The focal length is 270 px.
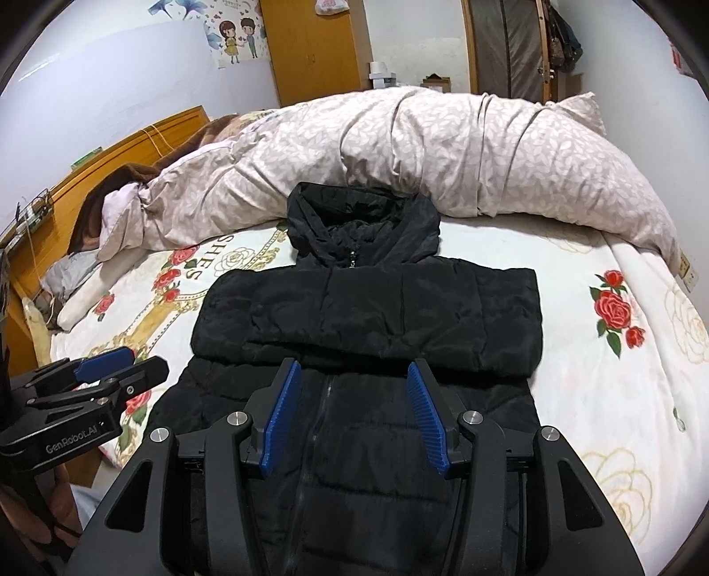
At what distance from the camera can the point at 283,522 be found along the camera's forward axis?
0.190 metres

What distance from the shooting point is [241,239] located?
25.75 inches

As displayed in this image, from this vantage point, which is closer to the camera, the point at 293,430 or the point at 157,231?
the point at 293,430

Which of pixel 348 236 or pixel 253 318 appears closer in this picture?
pixel 253 318

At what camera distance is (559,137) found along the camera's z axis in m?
0.371

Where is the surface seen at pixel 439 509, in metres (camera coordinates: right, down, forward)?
(0.079, 0.192, 0.181)

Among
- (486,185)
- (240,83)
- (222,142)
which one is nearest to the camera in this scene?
(486,185)

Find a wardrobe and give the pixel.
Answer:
(319, 48)

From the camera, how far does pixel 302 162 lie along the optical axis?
563 millimetres

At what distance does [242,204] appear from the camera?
62.7cm

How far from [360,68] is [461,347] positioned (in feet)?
8.010

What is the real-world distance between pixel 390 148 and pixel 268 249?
0.352 metres

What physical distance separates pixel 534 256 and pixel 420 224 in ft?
0.777

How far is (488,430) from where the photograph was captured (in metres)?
0.068

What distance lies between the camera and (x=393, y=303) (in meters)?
0.318

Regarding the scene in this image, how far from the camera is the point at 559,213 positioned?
0.434m

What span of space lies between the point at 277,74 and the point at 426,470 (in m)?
2.795

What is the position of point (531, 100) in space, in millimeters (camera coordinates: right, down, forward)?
(1830, -2016, 1786)
